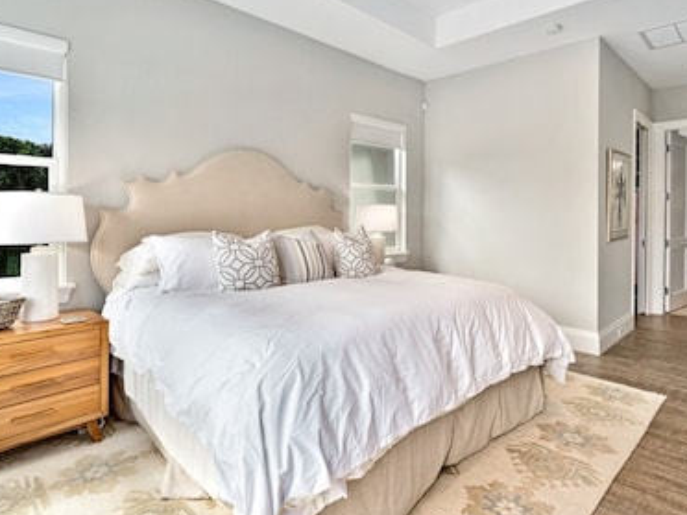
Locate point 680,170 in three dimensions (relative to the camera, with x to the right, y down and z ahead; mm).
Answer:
(4654, -1202, 5595)

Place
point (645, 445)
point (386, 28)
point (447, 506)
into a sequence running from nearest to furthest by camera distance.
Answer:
1. point (447, 506)
2. point (645, 445)
3. point (386, 28)

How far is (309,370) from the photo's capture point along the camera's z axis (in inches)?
61.1

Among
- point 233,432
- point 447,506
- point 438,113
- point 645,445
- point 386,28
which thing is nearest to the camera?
point 233,432

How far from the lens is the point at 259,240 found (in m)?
2.92

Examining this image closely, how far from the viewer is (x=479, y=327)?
2.21 metres

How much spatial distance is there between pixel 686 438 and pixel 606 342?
165 centimetres

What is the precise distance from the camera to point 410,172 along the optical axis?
5.03m

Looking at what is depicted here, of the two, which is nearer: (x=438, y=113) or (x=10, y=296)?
(x=10, y=296)

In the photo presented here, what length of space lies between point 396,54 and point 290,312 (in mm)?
3228

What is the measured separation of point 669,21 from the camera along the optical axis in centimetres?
317

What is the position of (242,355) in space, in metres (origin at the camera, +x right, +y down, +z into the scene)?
(-0.34, 0.33, 1.62)

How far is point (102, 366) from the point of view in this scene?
8.44ft

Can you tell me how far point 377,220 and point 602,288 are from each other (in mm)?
2132

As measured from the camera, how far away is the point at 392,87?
4691 millimetres

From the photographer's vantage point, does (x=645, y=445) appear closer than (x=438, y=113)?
Yes

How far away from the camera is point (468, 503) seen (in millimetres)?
1973

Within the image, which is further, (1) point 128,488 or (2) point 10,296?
(2) point 10,296

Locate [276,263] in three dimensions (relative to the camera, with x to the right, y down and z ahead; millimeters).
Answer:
(-401, 19, 2870)

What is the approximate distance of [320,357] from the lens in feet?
5.25

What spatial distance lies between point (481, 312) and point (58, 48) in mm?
2884

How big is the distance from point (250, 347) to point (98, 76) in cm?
229

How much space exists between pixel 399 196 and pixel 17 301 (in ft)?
11.8
